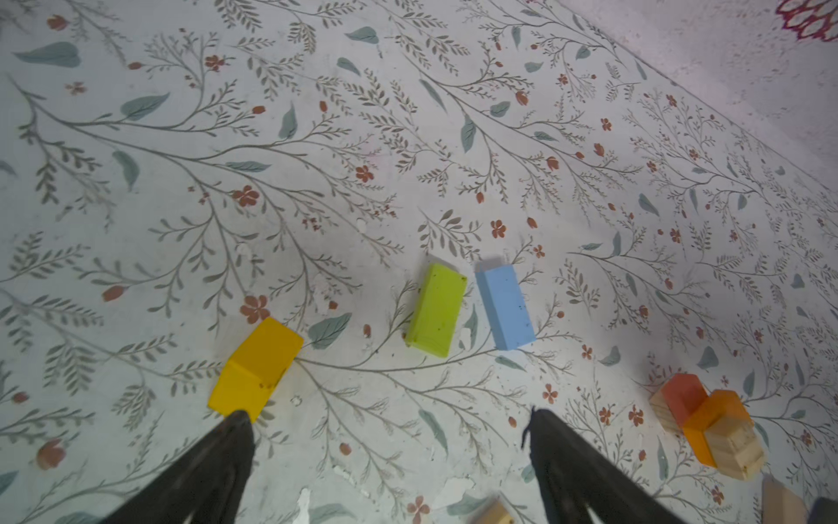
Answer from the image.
Which way does the yellow block at (254, 370) travel if it's shoved inward, toward the photo's middle, left or right? right
If a line-scan sensor read this frame column by column starting from the left edge, which would it capture first, the yellow block at (254, 370) or the blue block at (513, 333)? the yellow block
